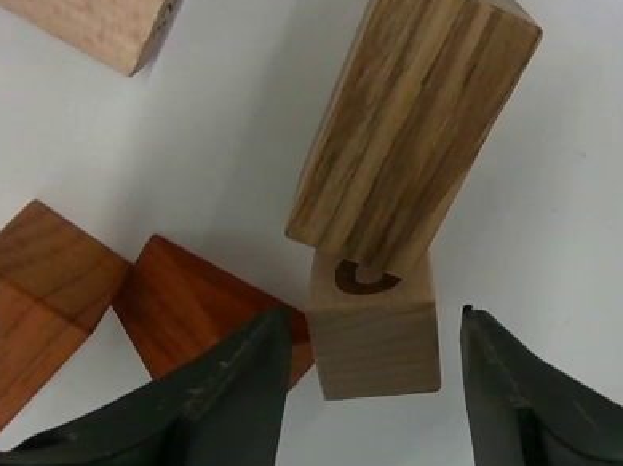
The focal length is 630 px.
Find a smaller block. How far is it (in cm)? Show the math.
Location: (371, 319)
Endpoints: (311, 327), (435, 318)
Size in pixels = sqrt((435 - 311)^2 + (327 - 318)^2) = 124 px
Actual size: about 2.7 cm
Depth = focal length * actual size / size in pixels = 630 * 2.7 / 124 = 13.7 cm
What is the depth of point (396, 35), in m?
0.11
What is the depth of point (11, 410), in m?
0.16
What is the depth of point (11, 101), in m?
0.14
